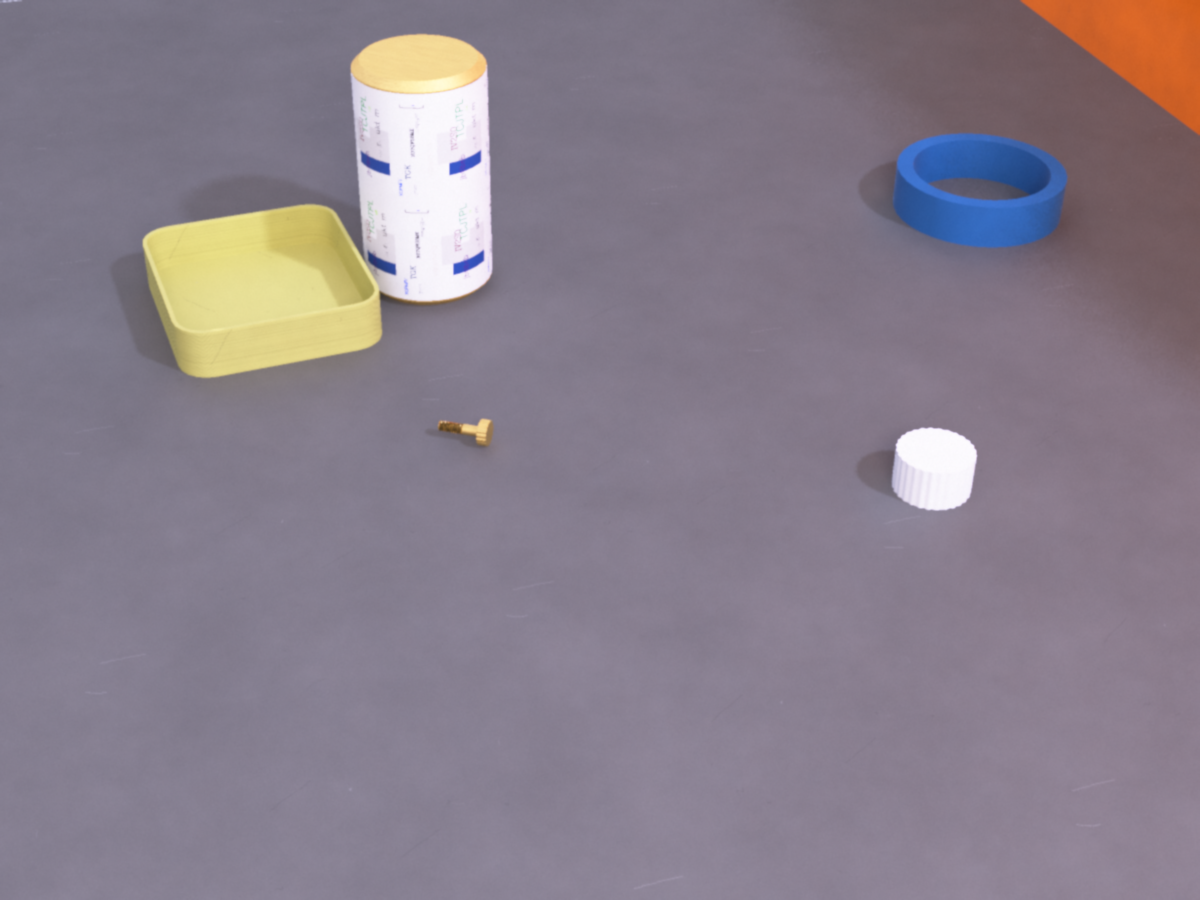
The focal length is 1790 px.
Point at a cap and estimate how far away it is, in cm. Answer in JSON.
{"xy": [933, 469], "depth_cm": 77.0}
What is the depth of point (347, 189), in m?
1.024
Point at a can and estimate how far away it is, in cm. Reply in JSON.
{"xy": [423, 167], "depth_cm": 87.0}
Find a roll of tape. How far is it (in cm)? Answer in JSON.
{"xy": [977, 214], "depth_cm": 96.6}
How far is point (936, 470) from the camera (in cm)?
77.0
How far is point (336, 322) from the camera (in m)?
0.868
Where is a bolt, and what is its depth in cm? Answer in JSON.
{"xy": [471, 430], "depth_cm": 81.2}
